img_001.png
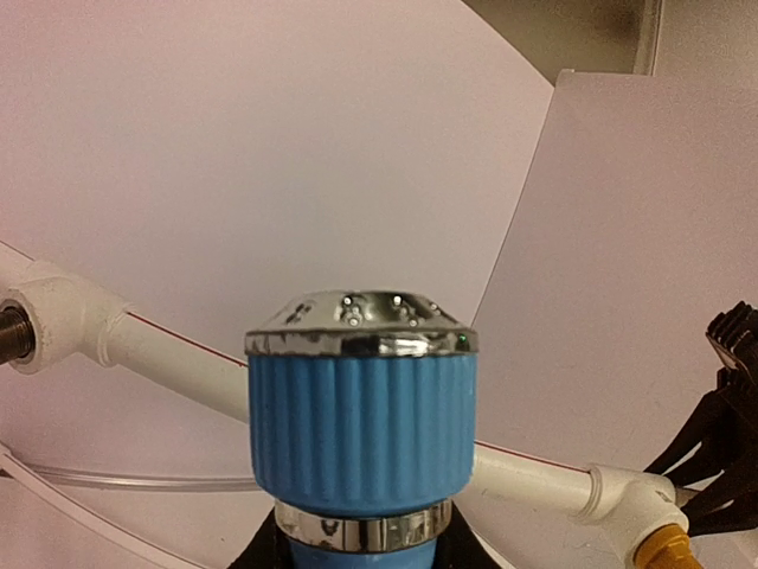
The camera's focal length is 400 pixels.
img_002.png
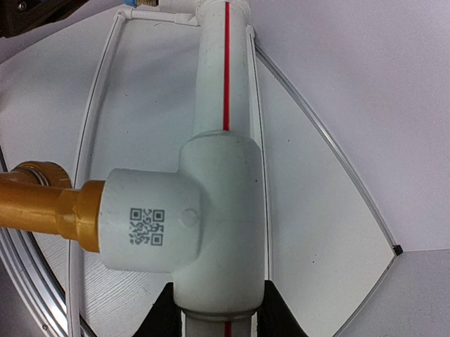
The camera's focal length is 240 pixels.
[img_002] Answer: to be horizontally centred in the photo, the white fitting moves right.
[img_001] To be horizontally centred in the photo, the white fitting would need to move left.
